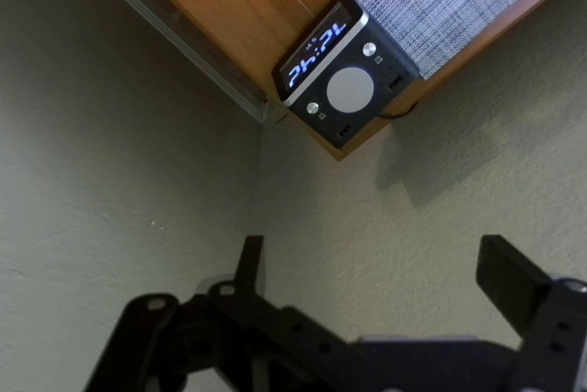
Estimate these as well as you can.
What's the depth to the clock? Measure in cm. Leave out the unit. 33.1
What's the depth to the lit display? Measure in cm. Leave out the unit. 34.3
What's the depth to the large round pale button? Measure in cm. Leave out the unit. 33.2
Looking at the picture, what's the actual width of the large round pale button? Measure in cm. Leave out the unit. 3.9
